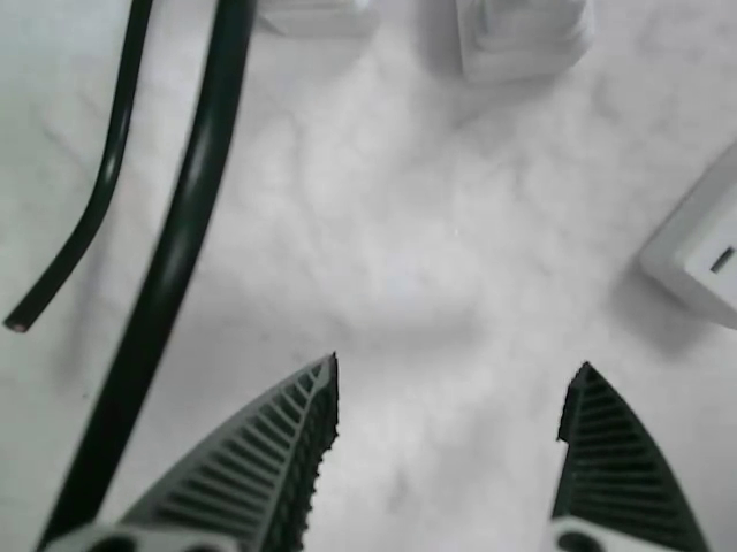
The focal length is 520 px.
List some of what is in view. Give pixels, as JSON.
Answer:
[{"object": "thinner wire", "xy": [93, 207]}, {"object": "thick black cable", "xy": [185, 254]}]

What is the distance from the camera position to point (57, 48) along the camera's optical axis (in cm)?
13.6

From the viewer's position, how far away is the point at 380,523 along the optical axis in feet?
0.496

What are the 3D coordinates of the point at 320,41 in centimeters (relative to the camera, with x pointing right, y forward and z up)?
(-0.9, 13.0, 5.6)

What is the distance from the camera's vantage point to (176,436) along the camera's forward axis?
15.2cm

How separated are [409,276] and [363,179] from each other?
1.11 inches

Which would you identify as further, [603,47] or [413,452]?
[413,452]

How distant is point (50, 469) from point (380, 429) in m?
0.100

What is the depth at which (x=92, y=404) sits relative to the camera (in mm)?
152

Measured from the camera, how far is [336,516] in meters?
0.152

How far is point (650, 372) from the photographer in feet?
0.459

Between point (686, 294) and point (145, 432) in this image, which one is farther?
point (145, 432)

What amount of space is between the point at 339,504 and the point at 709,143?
0.136 m

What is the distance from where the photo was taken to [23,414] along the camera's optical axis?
15.5 centimetres

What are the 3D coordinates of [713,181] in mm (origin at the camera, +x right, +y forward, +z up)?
(87, 128, 22)

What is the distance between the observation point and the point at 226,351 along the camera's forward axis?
14.6cm

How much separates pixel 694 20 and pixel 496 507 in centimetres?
13.5
